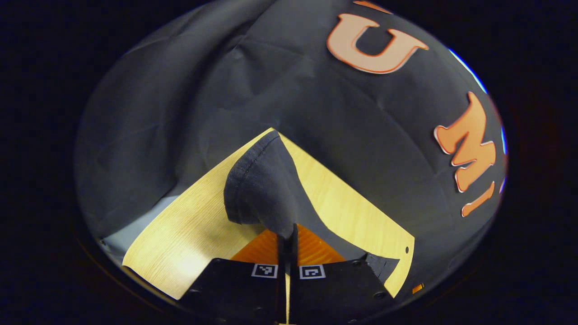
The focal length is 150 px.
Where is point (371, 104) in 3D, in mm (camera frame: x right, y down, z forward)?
(298, -247, 411)

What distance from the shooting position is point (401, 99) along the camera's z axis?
0.34 meters

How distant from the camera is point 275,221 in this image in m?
0.13

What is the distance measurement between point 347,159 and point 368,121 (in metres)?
0.20

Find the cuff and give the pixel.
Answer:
[264, 185]

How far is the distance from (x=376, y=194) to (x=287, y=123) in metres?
0.55

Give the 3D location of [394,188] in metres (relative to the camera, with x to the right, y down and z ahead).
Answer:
(0.467, 0.113, 0.506)

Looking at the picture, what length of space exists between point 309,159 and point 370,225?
15.01 inches

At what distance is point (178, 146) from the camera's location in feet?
1.73

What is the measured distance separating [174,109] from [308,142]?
585mm

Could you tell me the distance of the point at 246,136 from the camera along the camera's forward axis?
2.313 ft

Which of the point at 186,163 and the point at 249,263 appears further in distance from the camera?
the point at 186,163

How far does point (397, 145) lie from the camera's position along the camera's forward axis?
424 millimetres

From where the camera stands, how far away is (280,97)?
549mm

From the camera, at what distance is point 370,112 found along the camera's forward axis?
1.403 ft

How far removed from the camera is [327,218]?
0.39 meters

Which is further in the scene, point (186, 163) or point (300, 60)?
point (186, 163)

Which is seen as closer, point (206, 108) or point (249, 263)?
point (249, 263)
